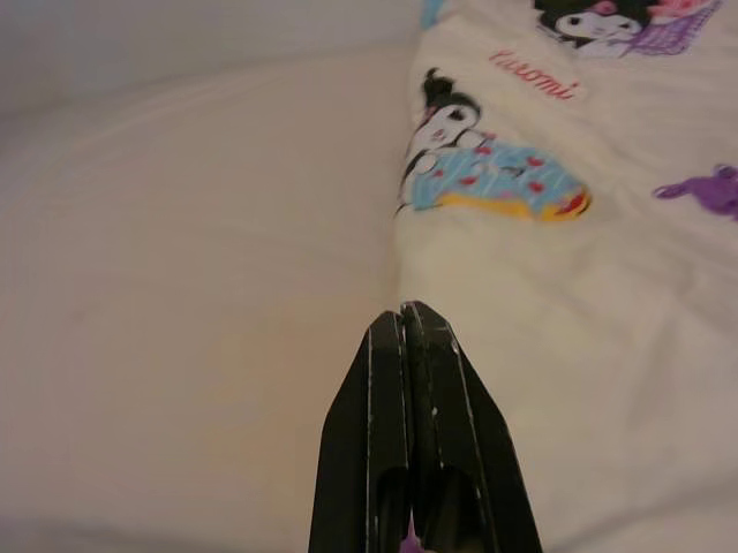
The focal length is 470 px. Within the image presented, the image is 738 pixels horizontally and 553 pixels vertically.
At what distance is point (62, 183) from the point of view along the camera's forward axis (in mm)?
761

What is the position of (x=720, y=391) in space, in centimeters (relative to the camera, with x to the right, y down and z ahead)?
(16.8, 5.5, 22.8)

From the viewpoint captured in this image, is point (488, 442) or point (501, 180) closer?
point (488, 442)

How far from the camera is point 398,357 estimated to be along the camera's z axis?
8.3 cm

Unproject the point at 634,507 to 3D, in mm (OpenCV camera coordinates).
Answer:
(113, 99, 202)

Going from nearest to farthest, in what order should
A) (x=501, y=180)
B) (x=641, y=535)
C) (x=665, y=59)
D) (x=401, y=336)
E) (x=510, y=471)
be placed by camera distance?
1. (x=510, y=471)
2. (x=401, y=336)
3. (x=641, y=535)
4. (x=501, y=180)
5. (x=665, y=59)

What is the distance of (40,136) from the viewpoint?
881 millimetres

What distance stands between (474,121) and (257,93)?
506 millimetres

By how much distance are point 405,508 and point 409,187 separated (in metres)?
0.346

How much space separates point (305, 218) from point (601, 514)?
364mm

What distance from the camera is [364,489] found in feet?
0.213

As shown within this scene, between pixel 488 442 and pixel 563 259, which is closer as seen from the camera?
pixel 488 442

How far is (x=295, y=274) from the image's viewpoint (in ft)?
1.380

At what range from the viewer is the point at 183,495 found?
29.0 cm

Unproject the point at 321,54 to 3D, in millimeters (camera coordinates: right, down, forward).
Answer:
(-97, -431, 921)

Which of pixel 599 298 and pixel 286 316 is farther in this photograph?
pixel 286 316

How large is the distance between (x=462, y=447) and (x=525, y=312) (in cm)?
21.5

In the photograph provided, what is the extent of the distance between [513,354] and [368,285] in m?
0.169

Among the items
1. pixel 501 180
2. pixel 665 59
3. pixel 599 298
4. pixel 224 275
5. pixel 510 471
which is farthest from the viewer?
pixel 665 59

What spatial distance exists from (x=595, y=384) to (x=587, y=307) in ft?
0.160

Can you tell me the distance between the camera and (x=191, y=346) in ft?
1.219

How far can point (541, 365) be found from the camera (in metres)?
0.246

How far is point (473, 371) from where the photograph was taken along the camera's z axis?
79 millimetres
